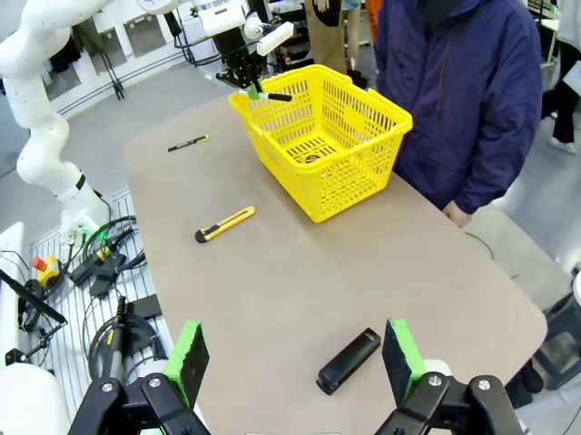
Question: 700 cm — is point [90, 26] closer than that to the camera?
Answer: Yes.

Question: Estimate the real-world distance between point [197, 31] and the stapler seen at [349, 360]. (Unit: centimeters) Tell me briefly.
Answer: Approximately 420.5 cm.

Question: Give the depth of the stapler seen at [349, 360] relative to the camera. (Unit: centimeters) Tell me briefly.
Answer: Close to 45.5 cm.

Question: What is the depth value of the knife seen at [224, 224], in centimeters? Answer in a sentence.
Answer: The depth is 70.6 cm.

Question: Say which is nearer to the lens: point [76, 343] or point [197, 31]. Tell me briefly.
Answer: Point [76, 343], by the look of it.

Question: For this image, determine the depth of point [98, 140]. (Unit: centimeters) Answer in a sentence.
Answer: I'd estimate 290.2 cm.

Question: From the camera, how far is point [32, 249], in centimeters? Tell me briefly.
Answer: About 97.8 cm.

